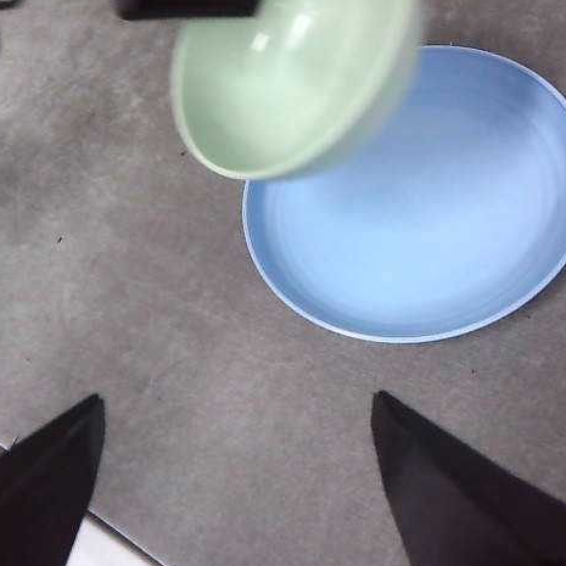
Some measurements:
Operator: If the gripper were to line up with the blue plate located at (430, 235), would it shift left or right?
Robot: Right, no doubt.
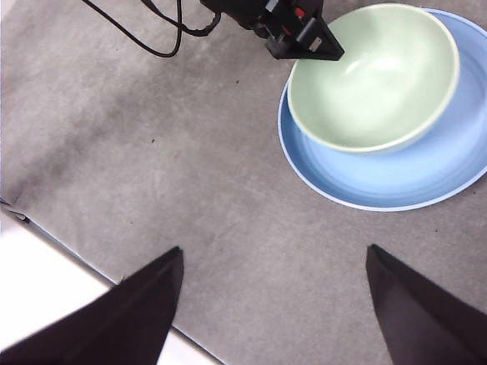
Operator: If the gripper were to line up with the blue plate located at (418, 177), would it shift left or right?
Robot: Right, no doubt.
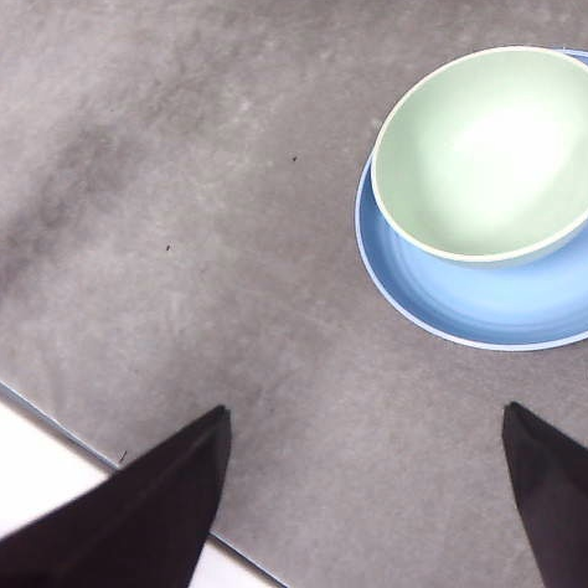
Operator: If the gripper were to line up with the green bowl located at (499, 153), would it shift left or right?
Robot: Right, no doubt.
